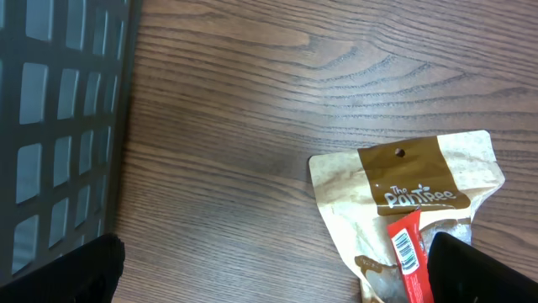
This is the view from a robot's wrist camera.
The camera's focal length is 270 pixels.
Horizontally speaking, is the tan snack pouch near (432, 173) right of the tool tip?
Answer: yep
Horizontally speaking, is the dark grid-walled basket near (68, 37) right of the tool tip?
Answer: nope
Along the gripper's pointing direction, how far is the fingertip plane from the dark grid-walled basket near (68, 37)?
Answer: approx. 77 mm
Along the approach axis, how far is the tan snack pouch near (432, 173) ahead of the jaws?
Answer: approx. 127 mm
How much higher or lower than the tool line is the dark grid-walled basket near (68, 37), as seen by the wrist camera?
Answer: up 64 mm
